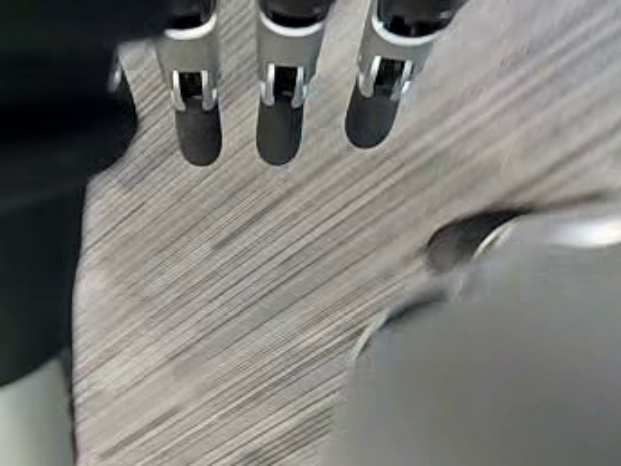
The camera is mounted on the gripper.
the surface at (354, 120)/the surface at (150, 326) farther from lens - the surface at (150, 326)
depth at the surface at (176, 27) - 14 centimeters
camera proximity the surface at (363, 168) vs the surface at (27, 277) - the surface at (27, 277)
